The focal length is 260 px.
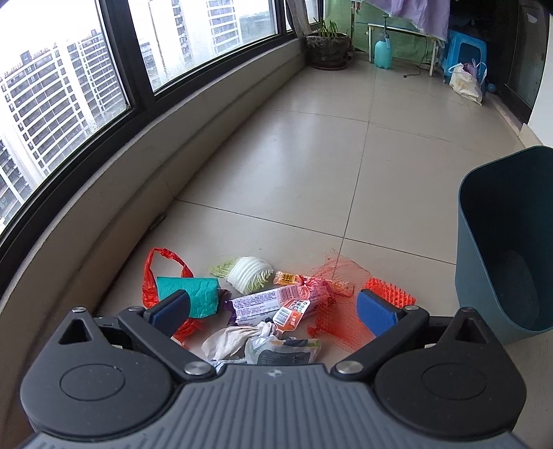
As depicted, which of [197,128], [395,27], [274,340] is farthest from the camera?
[395,27]

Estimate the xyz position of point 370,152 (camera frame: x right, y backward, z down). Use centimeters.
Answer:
(29.7, -74.3, -23.6)

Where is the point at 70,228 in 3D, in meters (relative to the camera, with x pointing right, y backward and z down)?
(-0.405, -0.394, 0.000)

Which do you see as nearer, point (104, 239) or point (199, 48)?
point (104, 239)

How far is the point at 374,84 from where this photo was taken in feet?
3.88

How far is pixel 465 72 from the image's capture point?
39.30 inches

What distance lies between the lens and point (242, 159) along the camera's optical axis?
2.507 feet

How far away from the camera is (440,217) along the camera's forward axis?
0.56 m

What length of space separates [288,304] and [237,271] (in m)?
0.14

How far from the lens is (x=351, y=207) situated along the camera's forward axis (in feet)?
1.97

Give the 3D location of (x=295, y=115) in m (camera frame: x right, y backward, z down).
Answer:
(0.078, -0.935, -0.437)

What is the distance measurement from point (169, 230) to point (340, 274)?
1.349 feet

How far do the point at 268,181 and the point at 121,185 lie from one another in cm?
37.5

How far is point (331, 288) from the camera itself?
1.445 ft

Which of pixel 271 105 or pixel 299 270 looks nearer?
pixel 299 270

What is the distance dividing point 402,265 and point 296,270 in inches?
8.72

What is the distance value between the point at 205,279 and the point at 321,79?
124.6 centimetres

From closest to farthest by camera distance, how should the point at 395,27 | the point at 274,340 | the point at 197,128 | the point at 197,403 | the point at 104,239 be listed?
the point at 197,403
the point at 274,340
the point at 104,239
the point at 197,128
the point at 395,27

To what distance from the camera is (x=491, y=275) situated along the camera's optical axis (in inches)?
13.79

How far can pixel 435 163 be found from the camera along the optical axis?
69.3 cm

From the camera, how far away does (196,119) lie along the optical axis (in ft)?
2.29

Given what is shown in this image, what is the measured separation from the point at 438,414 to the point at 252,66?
1.12 m

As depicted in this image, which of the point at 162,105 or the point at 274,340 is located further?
the point at 162,105
